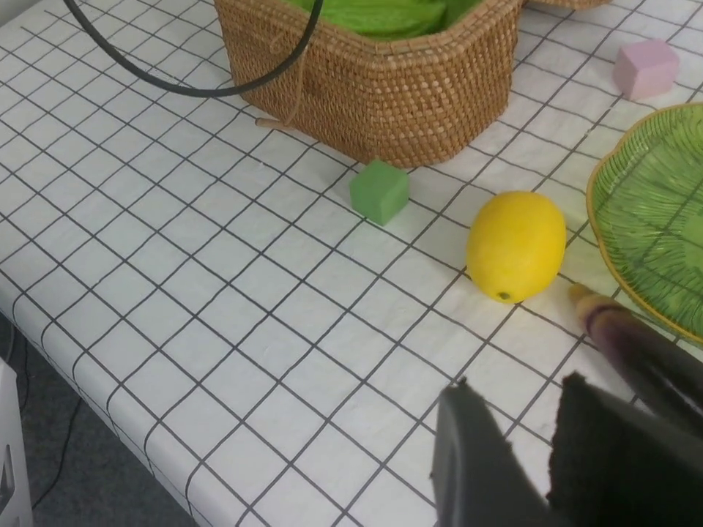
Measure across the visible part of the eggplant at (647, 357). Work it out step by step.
Real size ≈ 3.8 cm
Endpoints: (628, 384), (663, 336)
Size in the image = √((663 - 628)² + (384 - 336)²) = 59 px
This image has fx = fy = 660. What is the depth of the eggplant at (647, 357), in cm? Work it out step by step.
Depth = focal length · real size / size in the image = 660 · 3.8 / 59 = 42.5 cm
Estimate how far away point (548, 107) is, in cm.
61.4
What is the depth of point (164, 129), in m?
0.691
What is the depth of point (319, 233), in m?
0.572
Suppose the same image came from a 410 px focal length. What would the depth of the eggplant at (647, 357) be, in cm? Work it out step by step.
Depth = focal length · real size / size in the image = 410 · 3.8 / 59 = 26.4 cm
